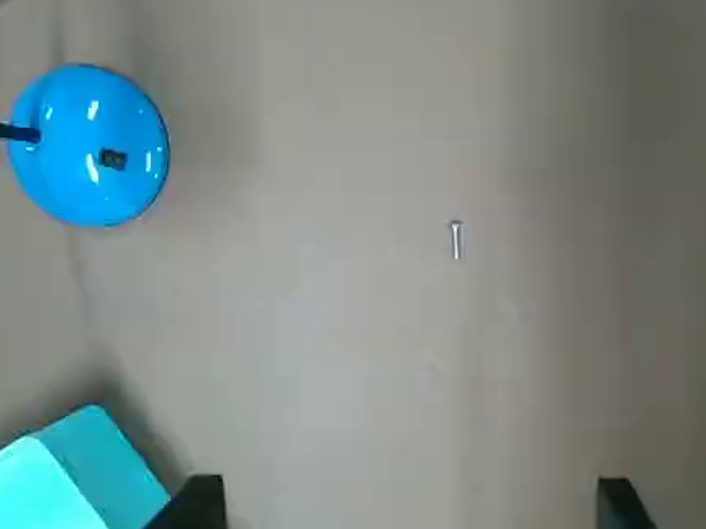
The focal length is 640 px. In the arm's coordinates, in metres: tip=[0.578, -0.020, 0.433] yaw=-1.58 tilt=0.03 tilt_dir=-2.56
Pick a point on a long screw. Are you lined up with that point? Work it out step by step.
Long screw: at (456, 238)
Spot straight below the gripper: (440, 265)
Offset right in the picture ≈ 0.015 m
Offset up in the picture ≈ 0.024 m
Picture right, in the arm's axes = (cos(yaw), sin(yaw)) = (cos(-1.58), sin(-1.58)) = (-0.009, -1.000)
Picture up, in the arm's axes = (-sin(yaw), cos(yaw)) = (1.000, -0.009)
Move = offset right · picture right + offset up · picture up = 0.015 · (-0.009, -1.000) + 0.024 · (1.000, -0.009) = (0.024, -0.015) m
New position = tip + move = (0.578, -0.020) + (0.024, -0.015) = (0.602, -0.035) m
Distance to move = √(0.024² + (-0.015)²) = 0.028 m
Lined up (within 0.02 m)? 0.028 ≥ 0.02, so no
